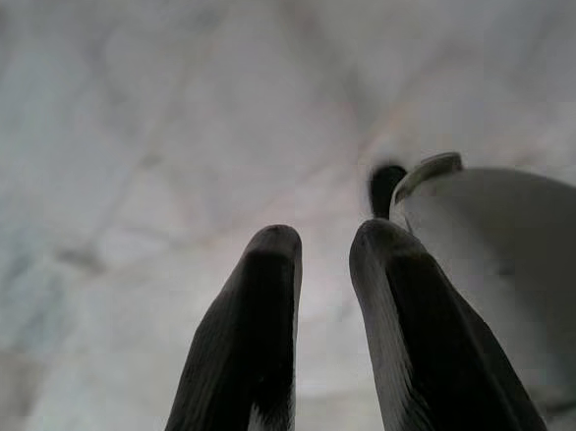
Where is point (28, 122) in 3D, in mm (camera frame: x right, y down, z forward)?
(-558, -200, 864)

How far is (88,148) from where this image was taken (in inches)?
33.14

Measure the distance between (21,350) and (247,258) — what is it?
108.3 centimetres

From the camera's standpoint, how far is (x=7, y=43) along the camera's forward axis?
851mm

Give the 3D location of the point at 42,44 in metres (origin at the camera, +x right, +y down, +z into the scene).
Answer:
(-0.513, -0.358, 0.839)

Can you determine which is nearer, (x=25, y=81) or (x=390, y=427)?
(x=390, y=427)

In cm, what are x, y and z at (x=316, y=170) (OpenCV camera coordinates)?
(4.4, -7.1, 63.2)

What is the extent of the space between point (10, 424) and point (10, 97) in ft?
2.484

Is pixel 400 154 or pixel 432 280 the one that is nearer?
pixel 432 280

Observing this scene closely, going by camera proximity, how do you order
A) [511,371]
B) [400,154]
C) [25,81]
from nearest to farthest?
[511,371], [400,154], [25,81]

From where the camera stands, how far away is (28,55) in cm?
84.6

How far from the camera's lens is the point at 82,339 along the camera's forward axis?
35.02 inches

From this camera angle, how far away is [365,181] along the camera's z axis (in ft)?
1.997

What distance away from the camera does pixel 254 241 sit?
9.0 centimetres

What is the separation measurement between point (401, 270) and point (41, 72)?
3.263 ft

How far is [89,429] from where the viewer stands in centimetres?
92.3

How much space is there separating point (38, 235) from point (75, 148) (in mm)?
211

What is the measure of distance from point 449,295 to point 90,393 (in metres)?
1.038

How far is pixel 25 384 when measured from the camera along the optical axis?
3.076 ft

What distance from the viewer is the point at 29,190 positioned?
0.880 meters

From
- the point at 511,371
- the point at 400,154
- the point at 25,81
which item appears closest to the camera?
the point at 511,371

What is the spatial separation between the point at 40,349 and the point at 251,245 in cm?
103.9

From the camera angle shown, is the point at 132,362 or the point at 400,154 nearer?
the point at 400,154
